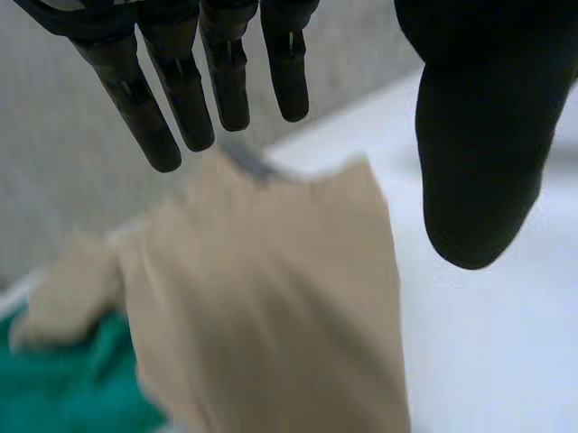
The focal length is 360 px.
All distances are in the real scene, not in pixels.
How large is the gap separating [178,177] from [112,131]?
14.4 cm

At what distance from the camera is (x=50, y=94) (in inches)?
23.44

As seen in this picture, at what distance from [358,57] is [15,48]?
2.124 ft

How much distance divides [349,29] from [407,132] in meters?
0.318

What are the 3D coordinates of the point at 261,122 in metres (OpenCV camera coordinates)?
(-0.060, -0.207, 0.754)

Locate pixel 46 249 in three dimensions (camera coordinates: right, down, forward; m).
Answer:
(-0.460, 0.057, 0.664)

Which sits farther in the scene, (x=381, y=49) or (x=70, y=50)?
(x=381, y=49)

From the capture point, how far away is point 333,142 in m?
0.684

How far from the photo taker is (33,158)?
24.20 inches

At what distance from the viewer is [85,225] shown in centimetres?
67.9

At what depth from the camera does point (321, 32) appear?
2.458 feet

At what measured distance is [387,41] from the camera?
2.689 ft

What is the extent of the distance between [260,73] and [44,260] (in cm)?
55.7

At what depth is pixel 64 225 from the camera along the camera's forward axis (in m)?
0.665

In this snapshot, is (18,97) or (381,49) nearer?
(18,97)

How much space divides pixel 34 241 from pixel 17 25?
0.362m

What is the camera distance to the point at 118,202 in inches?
27.14

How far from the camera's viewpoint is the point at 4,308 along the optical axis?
1.977 ft

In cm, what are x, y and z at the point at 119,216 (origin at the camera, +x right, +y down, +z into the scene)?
(-33.6, -0.5, 69.8)

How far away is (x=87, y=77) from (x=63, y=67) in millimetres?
36
